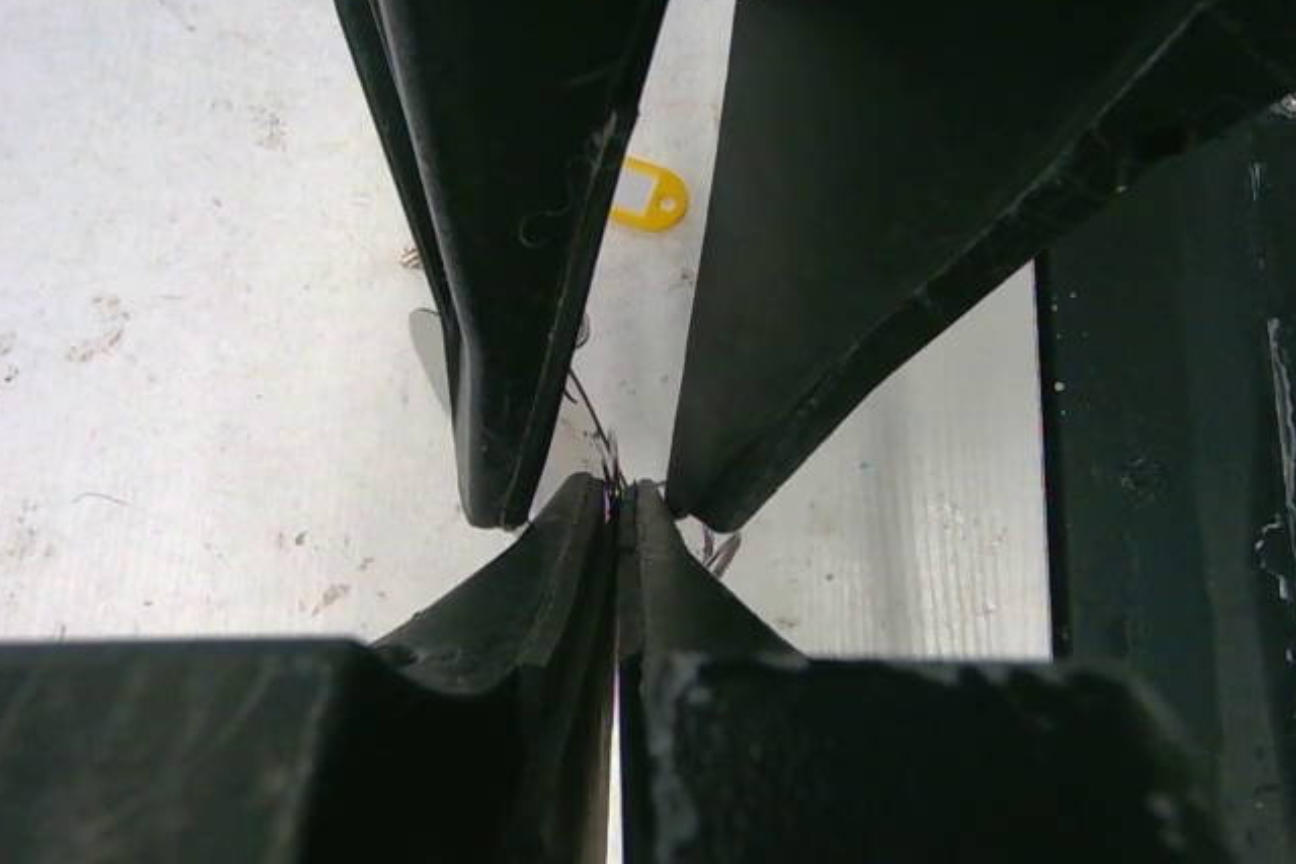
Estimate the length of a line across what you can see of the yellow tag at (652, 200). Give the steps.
True span ≈ 2.2 cm
Endpoints: (643, 231), (662, 166)
Apparent span = √((662 − 643)² + (231 − 166)²) = 68 px
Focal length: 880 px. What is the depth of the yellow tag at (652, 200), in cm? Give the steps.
Depth = focal length × true span / apparent span = 880 × 2.2 / 68 = 28.5 cm
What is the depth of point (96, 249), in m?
0.297
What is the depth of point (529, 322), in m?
0.087
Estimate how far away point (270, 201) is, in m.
0.295
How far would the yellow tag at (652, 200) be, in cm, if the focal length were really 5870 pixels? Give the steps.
Depth = focal length × true span / apparent span = 5870 × 2.2 / 68 = 189.9 cm
